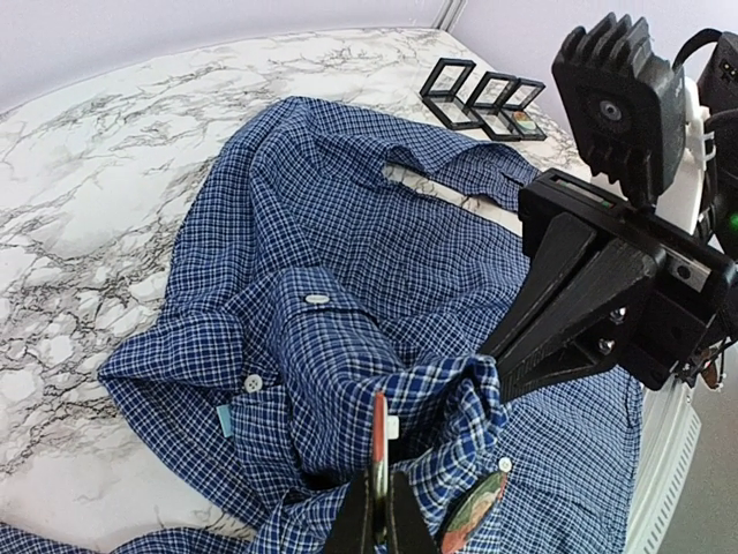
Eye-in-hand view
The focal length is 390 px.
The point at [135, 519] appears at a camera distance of 183 mm.
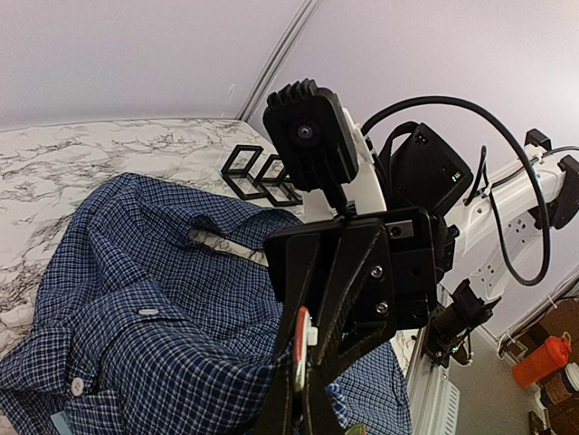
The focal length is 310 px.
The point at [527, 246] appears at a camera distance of 364 mm.
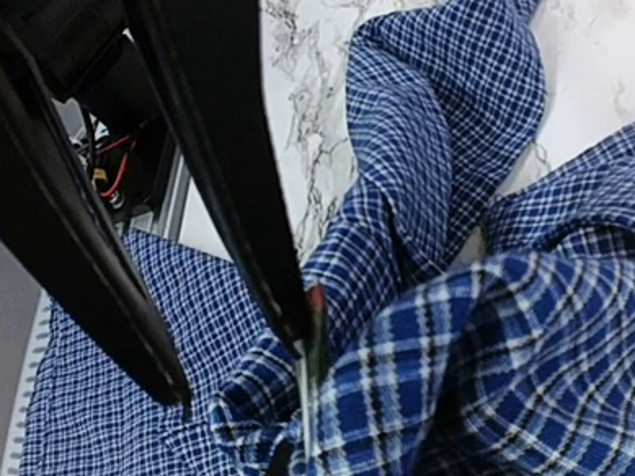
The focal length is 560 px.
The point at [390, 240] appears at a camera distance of 178 mm.
